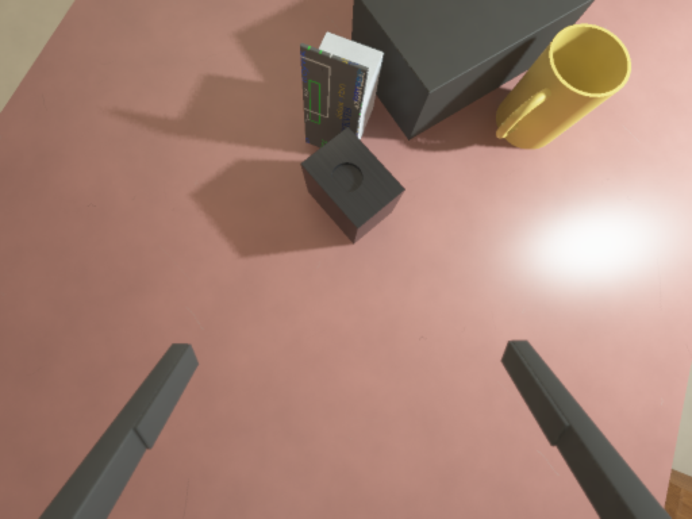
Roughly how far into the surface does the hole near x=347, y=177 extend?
Around 0.4 cm.
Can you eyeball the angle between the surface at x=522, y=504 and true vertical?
Around 90°.
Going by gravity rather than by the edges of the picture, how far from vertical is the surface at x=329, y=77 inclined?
Around 11°.
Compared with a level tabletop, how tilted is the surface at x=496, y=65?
Around 90°.
